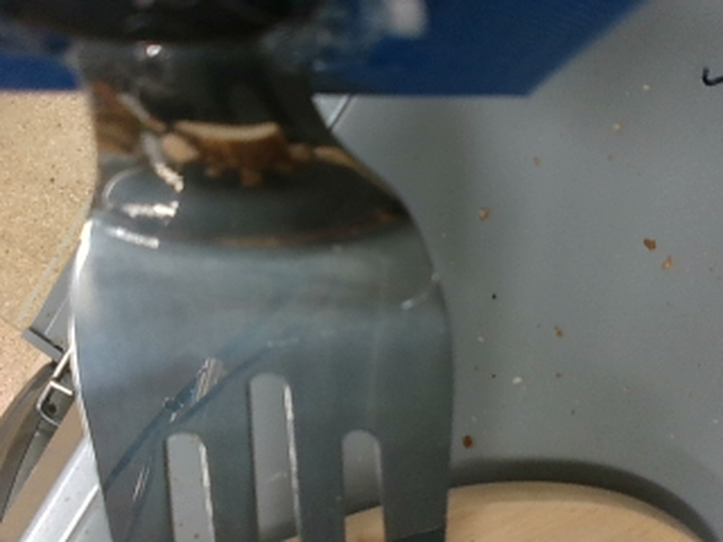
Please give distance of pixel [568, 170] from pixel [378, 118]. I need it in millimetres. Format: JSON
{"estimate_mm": 42}
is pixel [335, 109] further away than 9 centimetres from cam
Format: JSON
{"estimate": true}
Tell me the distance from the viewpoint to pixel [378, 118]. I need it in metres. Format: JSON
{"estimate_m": 0.142}
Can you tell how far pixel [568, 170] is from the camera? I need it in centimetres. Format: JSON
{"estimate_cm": 14.7}
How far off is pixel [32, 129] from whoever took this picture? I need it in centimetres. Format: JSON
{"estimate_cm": 37.1}
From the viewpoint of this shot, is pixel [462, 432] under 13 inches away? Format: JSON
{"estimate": true}
